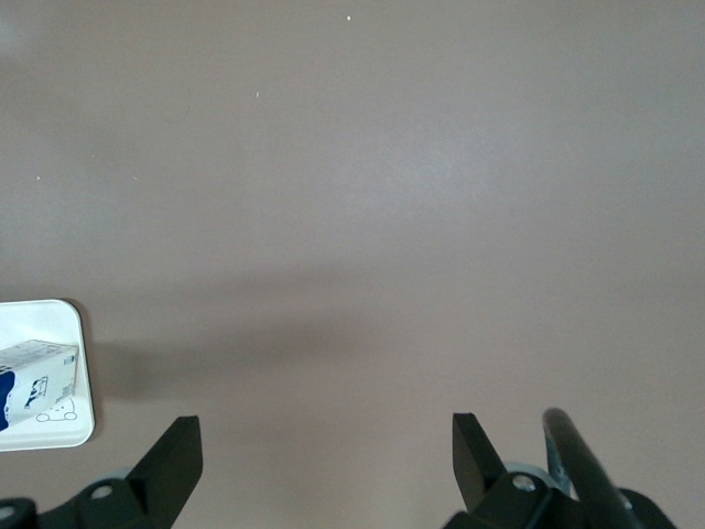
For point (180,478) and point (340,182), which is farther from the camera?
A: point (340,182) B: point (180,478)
A: point (340,182)
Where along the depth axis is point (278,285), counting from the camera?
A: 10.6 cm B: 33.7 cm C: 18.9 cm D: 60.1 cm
D: 60.1 cm
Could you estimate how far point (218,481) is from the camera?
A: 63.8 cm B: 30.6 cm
A: 63.8 cm
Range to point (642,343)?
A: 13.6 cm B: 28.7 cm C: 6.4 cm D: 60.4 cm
D: 60.4 cm
